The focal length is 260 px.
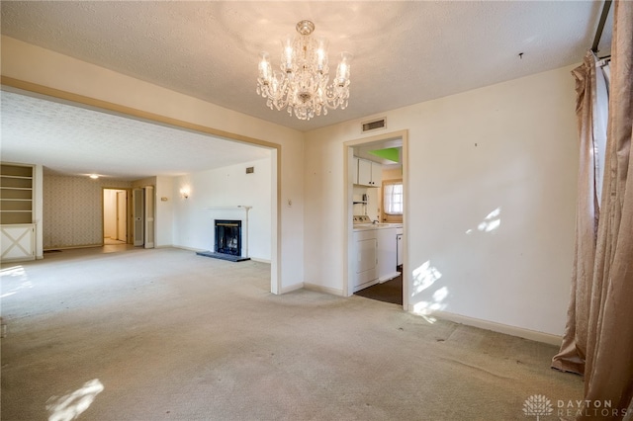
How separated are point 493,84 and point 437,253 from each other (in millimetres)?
1946

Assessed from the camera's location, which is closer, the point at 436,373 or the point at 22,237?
the point at 436,373

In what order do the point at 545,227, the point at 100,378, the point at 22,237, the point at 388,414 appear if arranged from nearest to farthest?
the point at 388,414 → the point at 100,378 → the point at 545,227 → the point at 22,237

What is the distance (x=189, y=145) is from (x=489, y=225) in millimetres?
5284

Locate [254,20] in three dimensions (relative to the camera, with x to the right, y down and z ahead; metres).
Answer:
(-0.44, -1.34, 1.86)

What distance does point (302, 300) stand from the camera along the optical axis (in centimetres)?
375

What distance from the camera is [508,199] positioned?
274 centimetres

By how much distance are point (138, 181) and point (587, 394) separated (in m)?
12.5

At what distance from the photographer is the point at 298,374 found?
6.70ft

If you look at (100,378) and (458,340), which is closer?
(100,378)

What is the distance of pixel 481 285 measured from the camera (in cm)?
288

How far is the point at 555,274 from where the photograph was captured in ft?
8.23

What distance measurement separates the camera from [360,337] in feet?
8.68

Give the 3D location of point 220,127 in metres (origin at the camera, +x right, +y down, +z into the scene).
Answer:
(-1.25, -1.07, 3.43)

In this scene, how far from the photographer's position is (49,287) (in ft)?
14.4

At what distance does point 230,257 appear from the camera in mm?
7125

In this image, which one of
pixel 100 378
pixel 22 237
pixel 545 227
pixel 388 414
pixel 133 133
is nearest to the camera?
pixel 388 414

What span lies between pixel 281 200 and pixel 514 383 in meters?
3.29

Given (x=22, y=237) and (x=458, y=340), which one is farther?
(x=22, y=237)

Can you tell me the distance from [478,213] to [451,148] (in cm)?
81

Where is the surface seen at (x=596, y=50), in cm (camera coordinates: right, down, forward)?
(226, -129, 213)

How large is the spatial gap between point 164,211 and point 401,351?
9.64m

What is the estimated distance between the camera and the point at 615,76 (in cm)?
129
